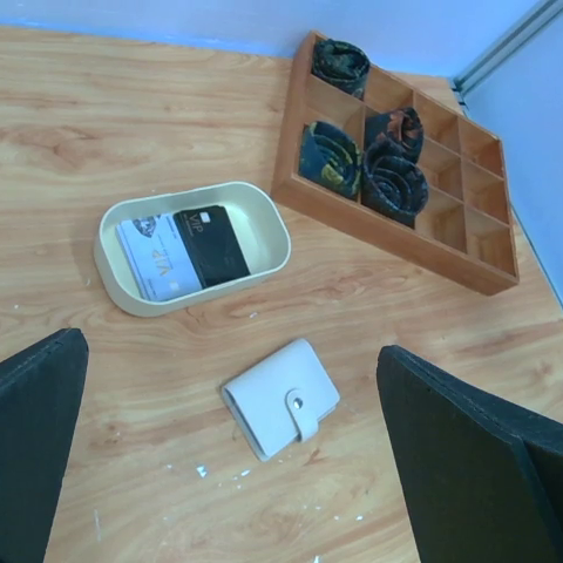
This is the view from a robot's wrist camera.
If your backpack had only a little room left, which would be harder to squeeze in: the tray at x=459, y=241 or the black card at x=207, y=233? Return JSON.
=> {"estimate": "the tray"}
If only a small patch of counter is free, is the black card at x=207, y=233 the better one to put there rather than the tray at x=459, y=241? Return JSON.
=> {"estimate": "yes"}
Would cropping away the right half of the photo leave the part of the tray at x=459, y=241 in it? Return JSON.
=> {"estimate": "no"}
